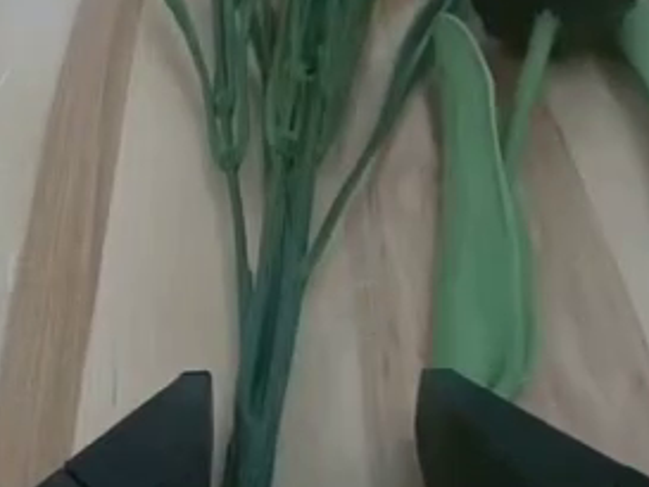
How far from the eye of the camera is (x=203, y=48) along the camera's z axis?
6.51 inches

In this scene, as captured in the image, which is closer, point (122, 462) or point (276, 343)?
point (122, 462)

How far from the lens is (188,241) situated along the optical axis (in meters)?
0.130

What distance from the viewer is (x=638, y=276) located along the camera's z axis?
0.425 feet

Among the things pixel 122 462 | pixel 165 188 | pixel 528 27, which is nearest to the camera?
pixel 122 462

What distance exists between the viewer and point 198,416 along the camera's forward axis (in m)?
0.089

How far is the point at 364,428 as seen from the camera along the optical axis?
0.366 feet

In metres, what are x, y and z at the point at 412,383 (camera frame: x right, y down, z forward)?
(0.013, 0.021, 0.117)

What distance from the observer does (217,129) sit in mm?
148

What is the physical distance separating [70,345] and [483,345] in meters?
0.062

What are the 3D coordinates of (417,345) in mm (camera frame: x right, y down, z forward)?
(14, 16, 121)

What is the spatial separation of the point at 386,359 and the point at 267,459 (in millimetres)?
25

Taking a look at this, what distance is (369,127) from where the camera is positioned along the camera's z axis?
15.3 centimetres

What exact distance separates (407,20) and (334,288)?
0.078 metres

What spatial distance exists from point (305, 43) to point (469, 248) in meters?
0.060

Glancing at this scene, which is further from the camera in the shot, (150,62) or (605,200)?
(150,62)

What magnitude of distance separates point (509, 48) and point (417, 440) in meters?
0.091

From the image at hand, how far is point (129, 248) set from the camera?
12.7 cm

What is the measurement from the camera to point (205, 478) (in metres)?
0.091

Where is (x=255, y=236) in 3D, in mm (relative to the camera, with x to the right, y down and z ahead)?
(-12, -1, 131)

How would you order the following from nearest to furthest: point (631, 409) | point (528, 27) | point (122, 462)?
point (122, 462) → point (631, 409) → point (528, 27)

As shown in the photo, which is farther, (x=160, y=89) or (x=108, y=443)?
(x=160, y=89)
